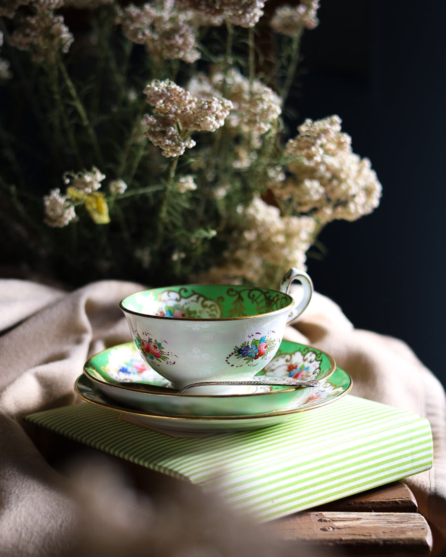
Q: Checking: how far is the silver spoon near (255, 382) from my camera right now? Give it in millimetres.
A: Maybe 529 mm.
Q: Quick one: depth of the green striped book near (267, 453)? Give it in millimetres.
A: Approximately 487 mm.
Q: how far is it the green striped book near (267, 453) to the saucer near (217, 423)
Give it in millimetres.
A: The distance is about 32 mm.
Q: How far off is the silver spoon near (255, 382) from the surface at (292, 360)? Give it in millimetres.
A: 77 mm or so.
Q: Who is nearer to the camera, the surface at (353, 430) or the surface at (292, 360)?
A: The surface at (353, 430) is closest.
